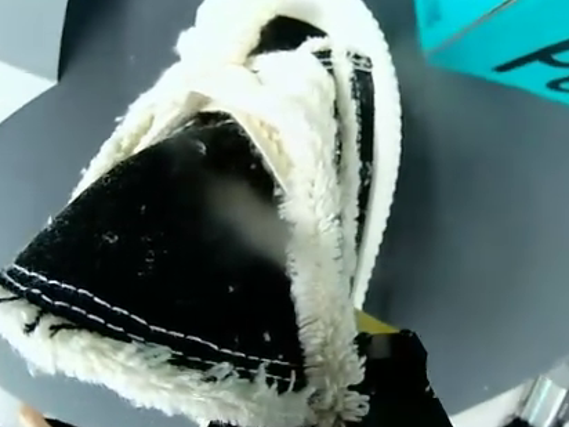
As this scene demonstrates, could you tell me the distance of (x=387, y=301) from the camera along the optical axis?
8.42 inches

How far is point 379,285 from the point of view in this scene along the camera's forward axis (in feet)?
0.694

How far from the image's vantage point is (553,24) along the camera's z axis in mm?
76

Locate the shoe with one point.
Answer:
(236,246)

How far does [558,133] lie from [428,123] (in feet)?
0.553

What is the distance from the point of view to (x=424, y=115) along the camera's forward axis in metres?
0.193

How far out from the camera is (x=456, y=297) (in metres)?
0.214

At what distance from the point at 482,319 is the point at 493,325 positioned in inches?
0.82

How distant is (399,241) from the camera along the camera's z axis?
8.13 inches

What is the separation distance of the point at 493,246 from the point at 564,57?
17.1 cm

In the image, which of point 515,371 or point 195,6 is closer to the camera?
point 195,6

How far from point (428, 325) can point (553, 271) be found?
0.168m

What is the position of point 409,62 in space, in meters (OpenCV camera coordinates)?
(0.092, -0.115, 0.187)

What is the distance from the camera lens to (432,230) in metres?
0.206

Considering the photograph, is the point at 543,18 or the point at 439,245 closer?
the point at 543,18

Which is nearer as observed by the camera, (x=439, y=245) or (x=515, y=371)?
(x=439, y=245)

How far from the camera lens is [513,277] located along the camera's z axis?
0.213m

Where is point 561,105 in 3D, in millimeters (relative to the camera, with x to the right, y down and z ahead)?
(285, -112, 186)
